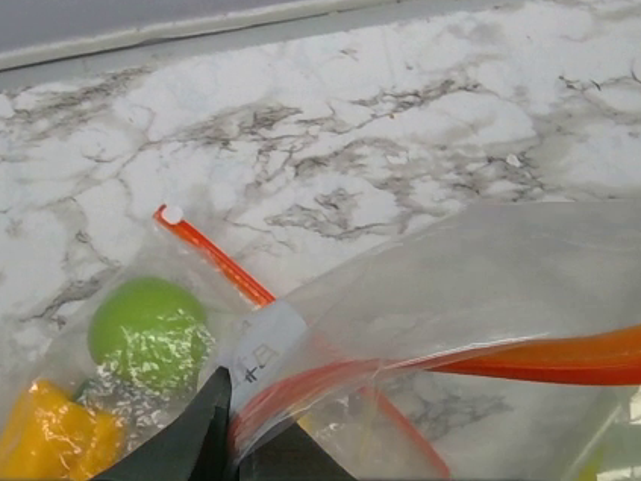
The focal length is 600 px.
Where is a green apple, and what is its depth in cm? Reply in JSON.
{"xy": [147, 330], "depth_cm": 36.3}
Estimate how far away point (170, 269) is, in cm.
45.5
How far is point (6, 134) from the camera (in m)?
0.512
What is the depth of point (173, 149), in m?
0.486
